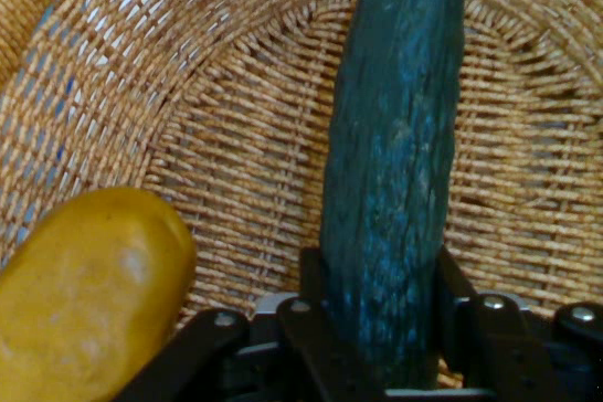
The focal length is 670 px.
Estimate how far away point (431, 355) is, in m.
0.161
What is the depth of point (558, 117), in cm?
22.9
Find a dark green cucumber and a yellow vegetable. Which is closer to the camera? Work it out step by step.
Dark green cucumber: at (390, 158), depth ≈ 15.5 cm
Yellow vegetable: at (84, 303), depth ≈ 19.3 cm
Comparison: 15.5 < 19.3
Closer to the camera: dark green cucumber
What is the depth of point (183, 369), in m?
0.117
